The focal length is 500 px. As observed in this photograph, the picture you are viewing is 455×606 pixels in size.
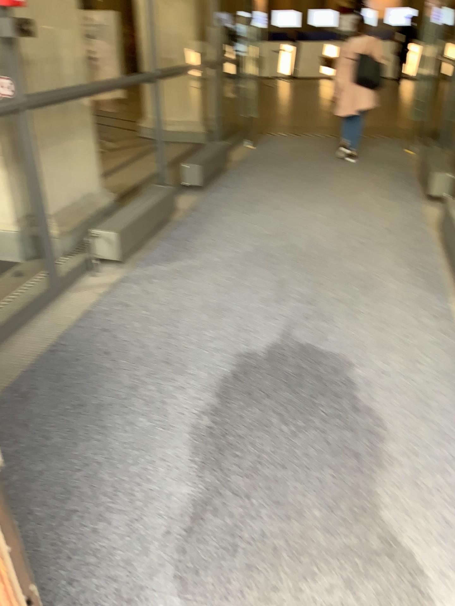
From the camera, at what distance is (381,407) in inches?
87.6

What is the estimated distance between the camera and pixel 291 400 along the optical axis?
2281mm

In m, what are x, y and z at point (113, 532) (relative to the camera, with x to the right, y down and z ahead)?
(-0.38, 0.77, 1.68)

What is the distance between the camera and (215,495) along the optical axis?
5.95 ft

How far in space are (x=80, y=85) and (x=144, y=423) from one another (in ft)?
7.28

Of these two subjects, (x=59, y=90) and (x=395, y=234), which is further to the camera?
(x=395, y=234)

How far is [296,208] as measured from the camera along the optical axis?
4.74 m

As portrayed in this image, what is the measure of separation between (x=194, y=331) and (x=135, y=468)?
1.02 m

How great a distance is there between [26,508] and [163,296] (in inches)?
64.7

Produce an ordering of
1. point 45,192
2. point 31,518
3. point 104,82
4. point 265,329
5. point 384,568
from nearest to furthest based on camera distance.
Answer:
1. point 384,568
2. point 31,518
3. point 265,329
4. point 104,82
5. point 45,192

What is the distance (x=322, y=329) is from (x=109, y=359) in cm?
117

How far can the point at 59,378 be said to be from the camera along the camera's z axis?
7.97 ft

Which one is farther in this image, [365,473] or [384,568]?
[365,473]

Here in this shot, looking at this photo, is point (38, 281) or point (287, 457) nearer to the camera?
point (287, 457)

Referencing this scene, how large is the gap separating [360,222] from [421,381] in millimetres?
2296

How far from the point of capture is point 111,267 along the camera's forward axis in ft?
11.6

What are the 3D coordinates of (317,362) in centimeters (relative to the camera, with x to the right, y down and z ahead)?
(45, 31, 254)

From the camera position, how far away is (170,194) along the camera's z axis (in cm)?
432

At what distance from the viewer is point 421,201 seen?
4.98m

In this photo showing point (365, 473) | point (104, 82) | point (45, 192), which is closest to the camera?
point (365, 473)

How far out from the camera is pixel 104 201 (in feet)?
14.7

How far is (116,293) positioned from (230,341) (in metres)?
0.92

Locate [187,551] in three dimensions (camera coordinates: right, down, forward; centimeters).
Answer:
(-13, 81, 162)
